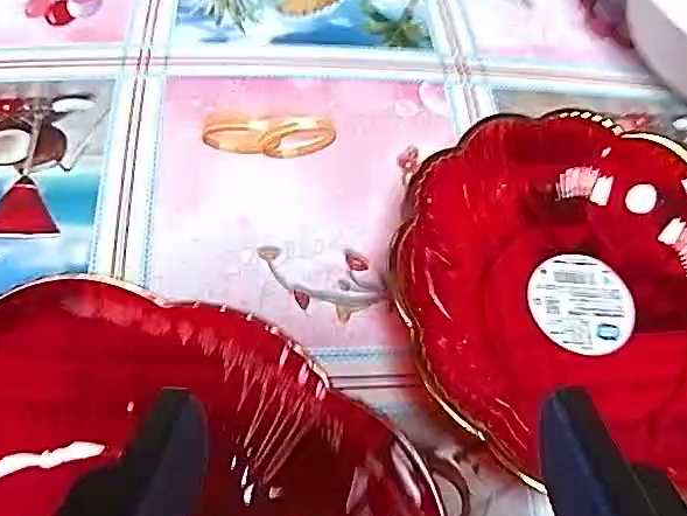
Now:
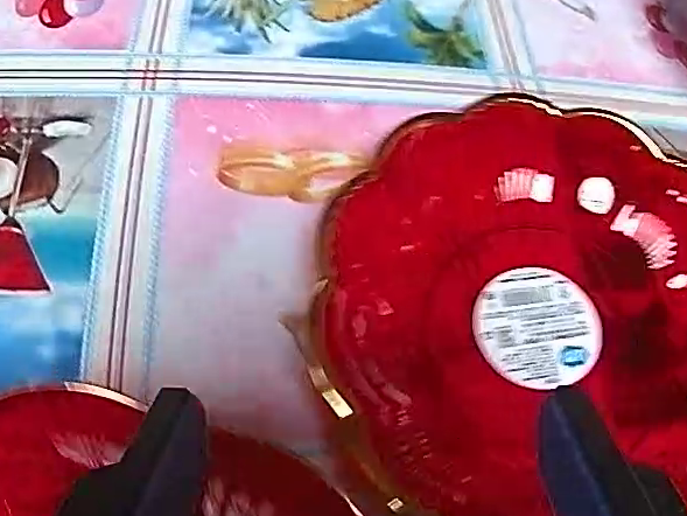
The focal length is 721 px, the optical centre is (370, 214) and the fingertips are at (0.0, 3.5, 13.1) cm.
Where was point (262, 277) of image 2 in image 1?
[243, 218]
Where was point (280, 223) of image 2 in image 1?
[258, 175]
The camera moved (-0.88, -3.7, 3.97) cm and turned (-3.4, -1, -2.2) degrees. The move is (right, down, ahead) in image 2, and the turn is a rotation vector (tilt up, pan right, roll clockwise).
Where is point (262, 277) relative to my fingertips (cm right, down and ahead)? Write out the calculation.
Match in image 1: (243, 218)
Lens distortion: small
Corrected for the turn = (243, 218) rotated by (3.4, 1, 2.2) degrees = (257, 171)
Disparity in y = 171 − 277 = -106 px
Pixels from centre = 171 − 214 = -43 px
Depth = (focal length × move down − pixels from centre × move ahead) / disparity = (721 × (-3.7) − (-43) × 3.97) / (-106) = (-2667.7 − (-170.71)) / (-106) = -2496.99 / (-106) = 23.6 cm
Right of the camera = (x − centre x) × depth / focal length = (262 − 370) × 23.6 / 721 = -3.5 cm
Down from the camera = (y − centre y) × depth / focal length = (277 − 214) × 23.6 / 721 = 2.1 cm
Offset = (right, down, depth) − fingertips = (-3.5, 2.1, 23.6) − (0.0, 3.5, 13.1) = (-3.5, -1.4, 10.5) cm
Between the fingers? no
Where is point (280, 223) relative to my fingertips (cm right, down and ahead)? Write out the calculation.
Match in image 1: (258, 175)
Lens distortion: small
Corrected for the turn = (258, 175) rotated by (3.4, 1, 2.2) degrees = (273, 128)
Disparity in y = 128 − 223 = -95 px
Pixels from centre = 128 − 214 = -86 px
Depth = (focal length × move down − pixels from centre × move ahead) / disparity = (721 × (-3.7) − (-86) × 3.97) / (-95) = (-2667.7 − (-341.42)) / (-95) = -2326.28 / (-95) = 24.5 cm
Right of the camera = (x − centre x) × depth / focal length = (280 − 370) × 24.5 / 721 = -3.1 cm
Down from the camera = (y − centre y) × depth / focal length = (223 − 214) × 24.5 / 721 = 0.3 cm
Offset = (right, down, depth) − fingertips = (-3.1, 0.3, 24.5) − (0.0, 3.5, 13.1) = (-3.1, -3.2, 11.4) cm
Between the fingers? no
